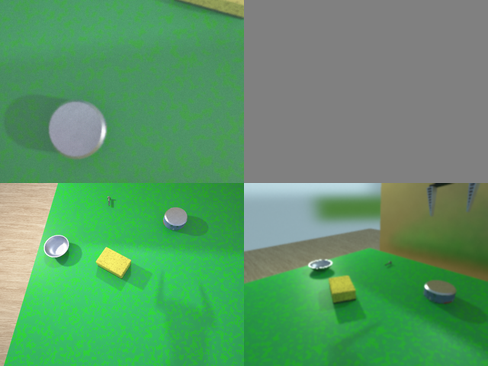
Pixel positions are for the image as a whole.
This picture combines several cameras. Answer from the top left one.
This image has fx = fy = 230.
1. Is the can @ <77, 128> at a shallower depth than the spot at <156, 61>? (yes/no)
Yes.
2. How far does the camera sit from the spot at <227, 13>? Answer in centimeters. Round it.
37
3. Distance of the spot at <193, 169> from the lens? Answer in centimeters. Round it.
34
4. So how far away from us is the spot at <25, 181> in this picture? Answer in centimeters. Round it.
33
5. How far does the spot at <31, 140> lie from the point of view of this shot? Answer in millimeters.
344
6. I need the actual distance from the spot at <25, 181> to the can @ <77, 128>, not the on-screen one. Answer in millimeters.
128
